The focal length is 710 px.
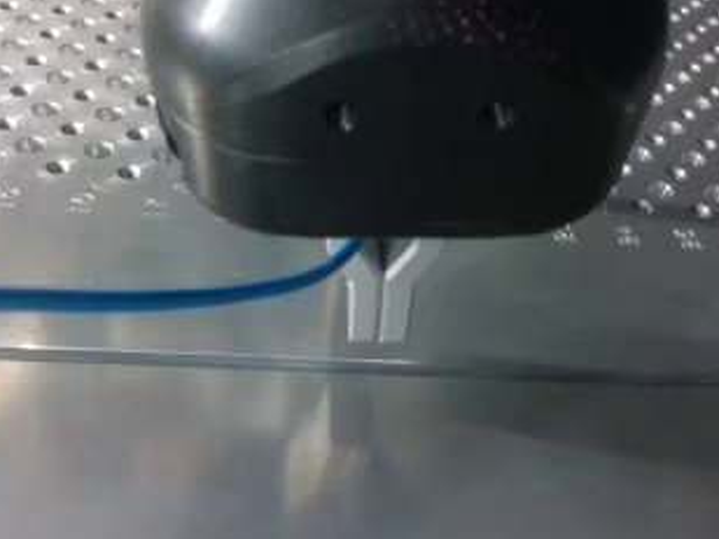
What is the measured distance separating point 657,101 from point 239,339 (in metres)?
0.206

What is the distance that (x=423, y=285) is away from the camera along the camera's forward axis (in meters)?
0.191

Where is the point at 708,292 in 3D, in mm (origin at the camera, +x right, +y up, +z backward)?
(98, -7, -205)

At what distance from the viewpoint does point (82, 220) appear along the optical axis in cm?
19.0

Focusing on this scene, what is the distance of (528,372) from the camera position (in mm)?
174

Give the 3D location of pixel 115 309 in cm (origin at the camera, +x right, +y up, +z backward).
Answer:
(-5.9, -1.0, -16.9)

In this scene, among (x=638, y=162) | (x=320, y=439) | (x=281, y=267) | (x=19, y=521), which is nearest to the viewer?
(x=19, y=521)

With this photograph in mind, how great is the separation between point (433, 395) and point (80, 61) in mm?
175

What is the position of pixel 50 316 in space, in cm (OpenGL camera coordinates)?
(-7.3, -1.1, -16.4)

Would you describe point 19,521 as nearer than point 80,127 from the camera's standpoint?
Yes

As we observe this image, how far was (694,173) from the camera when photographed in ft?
0.823

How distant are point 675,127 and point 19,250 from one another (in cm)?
23.2

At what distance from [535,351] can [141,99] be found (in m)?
0.153

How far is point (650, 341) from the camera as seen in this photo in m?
0.188

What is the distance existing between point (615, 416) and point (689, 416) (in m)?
0.019

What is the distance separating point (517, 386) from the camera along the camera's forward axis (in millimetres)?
170

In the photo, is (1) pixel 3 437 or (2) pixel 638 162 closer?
(1) pixel 3 437

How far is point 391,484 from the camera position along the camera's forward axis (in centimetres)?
14.6

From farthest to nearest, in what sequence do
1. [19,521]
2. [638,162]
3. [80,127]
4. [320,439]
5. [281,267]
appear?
[638,162]
[80,127]
[281,267]
[320,439]
[19,521]

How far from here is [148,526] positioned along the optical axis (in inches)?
5.17

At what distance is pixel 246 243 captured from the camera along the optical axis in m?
0.193

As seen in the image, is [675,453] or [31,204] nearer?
[675,453]

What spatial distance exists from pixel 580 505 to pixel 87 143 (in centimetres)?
17.0
